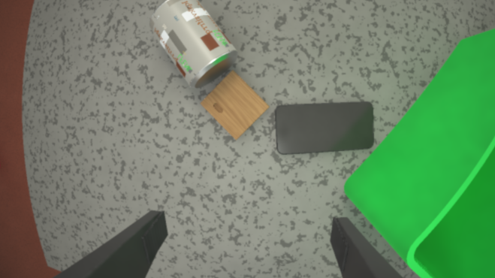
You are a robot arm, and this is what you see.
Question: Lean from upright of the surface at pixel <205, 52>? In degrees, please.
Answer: ~80 degrees.

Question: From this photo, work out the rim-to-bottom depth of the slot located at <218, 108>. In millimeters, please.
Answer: ~4 mm.

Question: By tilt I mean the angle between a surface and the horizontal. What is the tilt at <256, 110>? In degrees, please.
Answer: ~0 degrees.

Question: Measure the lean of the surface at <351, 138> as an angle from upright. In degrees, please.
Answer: ~90 degrees.

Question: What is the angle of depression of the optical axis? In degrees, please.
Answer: ~82 degrees.

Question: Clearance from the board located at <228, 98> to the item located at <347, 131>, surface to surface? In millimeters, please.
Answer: ~8 mm.

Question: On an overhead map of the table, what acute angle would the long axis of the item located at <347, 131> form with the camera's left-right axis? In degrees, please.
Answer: ~3 degrees.

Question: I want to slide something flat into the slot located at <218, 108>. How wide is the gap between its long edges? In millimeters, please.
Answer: ~7 mm.

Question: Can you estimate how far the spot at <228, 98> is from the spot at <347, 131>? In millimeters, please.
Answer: ~171 mm.

